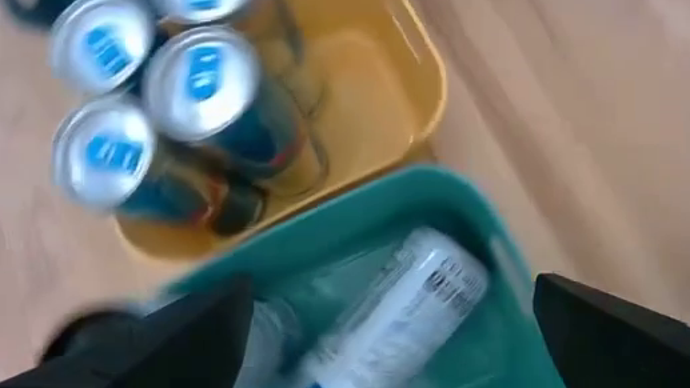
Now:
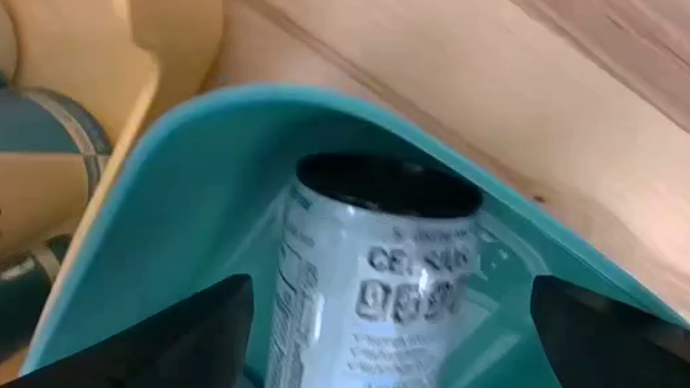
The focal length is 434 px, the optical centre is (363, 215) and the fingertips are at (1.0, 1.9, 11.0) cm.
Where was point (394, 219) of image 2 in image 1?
[462, 253]
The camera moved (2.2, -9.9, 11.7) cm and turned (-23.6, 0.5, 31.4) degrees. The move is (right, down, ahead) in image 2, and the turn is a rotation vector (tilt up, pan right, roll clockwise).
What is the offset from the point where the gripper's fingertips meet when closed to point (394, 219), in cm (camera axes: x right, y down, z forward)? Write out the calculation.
Same point in image 1: (462, 253)
Lens distortion: small
With the camera's turn undone = (462, 253) rotated by (23.6, -0.5, -31.4) degrees = (420, 16)
Parallax in y = 16 − 219 = -203 px
Pixels from centre = 16 − 215 = -199 px
Depth = (focal length × move down − pixels from centre × move ahead) ÷ parallax = (434 × (-9.9) − (-199) × 11.7) ÷ (-203) = (-4296.6 − (-2328.3)) ÷ (-203) = -1968.3 ÷ (-203) = 9.7 cm
Right of the camera = (x − centre x) × depth ÷ focal length = (394 − 363) × 9.7 ÷ 434 = 0.7 cm
Down from the camera = (y − centre y) × depth ÷ focal length = (219 − 215) × 9.7 ÷ 434 = 0.1 cm
Offset = (right, down, depth) − fingertips = (0.7, 0.1, 9.7) − (1.0, 1.9, 11.0) = (-0.3, -1.8, -1.3) cm
Between the fingers? no
